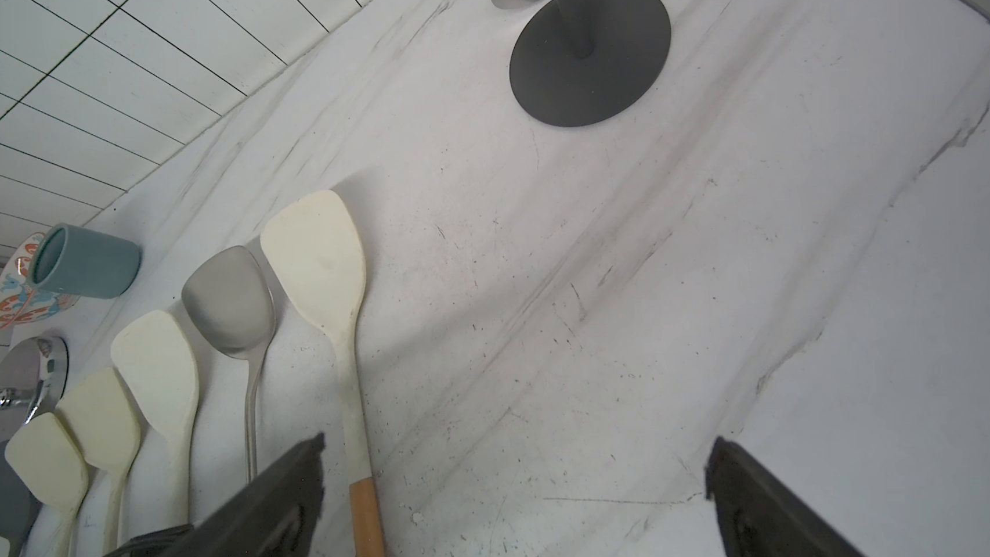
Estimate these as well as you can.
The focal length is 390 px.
The spatula at <307, 240> is at a depth of 35.4 cm.
Aligning the TCP with the spatula at <307, 240> requires a shift to the left.
